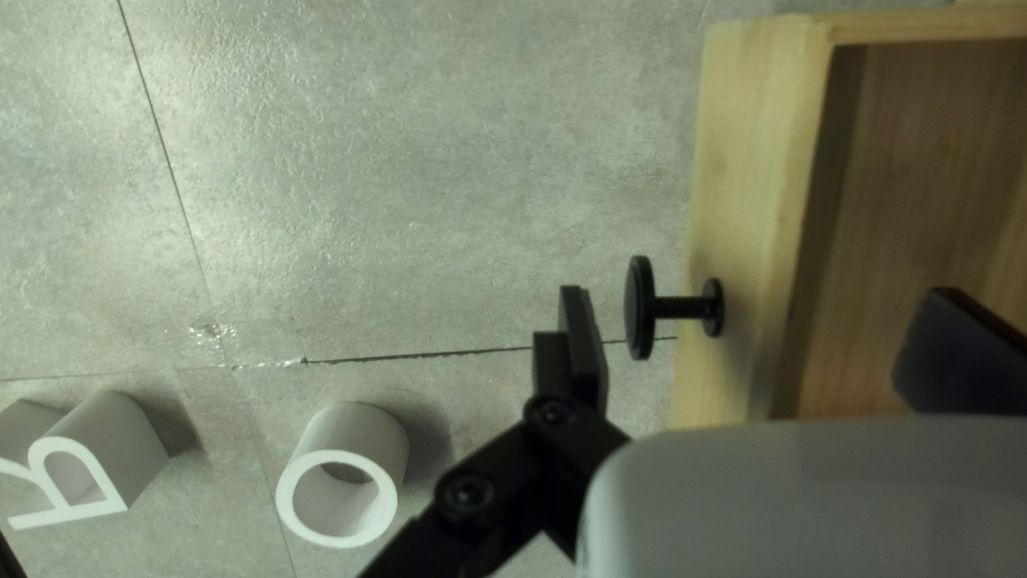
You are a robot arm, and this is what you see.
Check which of the hollow white cylinder at (337, 512) and the black knob at (647, 307) is farther from the camera.
The hollow white cylinder
The hollow white cylinder at (337, 512) — how wide is it in reality?
About 6 centimeters
Now find how far the hollow white cylinder at (337, 512) is from the black knob at (647, 307).
About 24 centimeters
